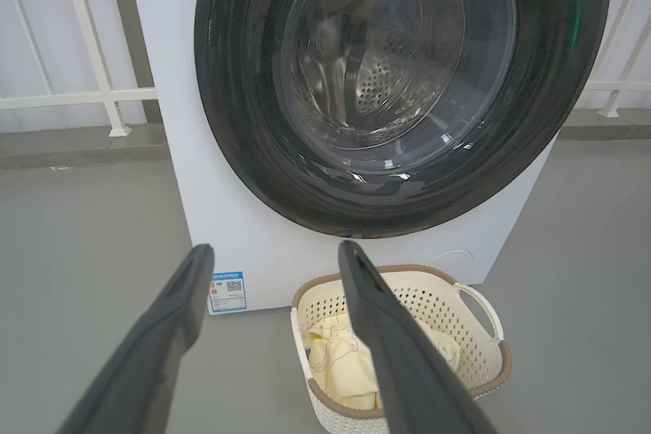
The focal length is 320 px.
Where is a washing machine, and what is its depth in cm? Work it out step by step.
Position in the image: (370, 90)
Opposite edges: (168, 143), (552, 143)
Apparent size = 552 − 168 = 384 px
Real size ≈ 50.6 cm
Depth = focal length × real size ÷ apparent size = 320 × 50.6 ÷ 384 = 42.2 cm
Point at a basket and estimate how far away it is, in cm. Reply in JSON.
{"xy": [427, 288], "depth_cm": 54.4}
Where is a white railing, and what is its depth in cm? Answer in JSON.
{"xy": [107, 96], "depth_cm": 109.0}
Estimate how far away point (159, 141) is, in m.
1.114
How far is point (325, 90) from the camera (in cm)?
42.3
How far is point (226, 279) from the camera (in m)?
0.543
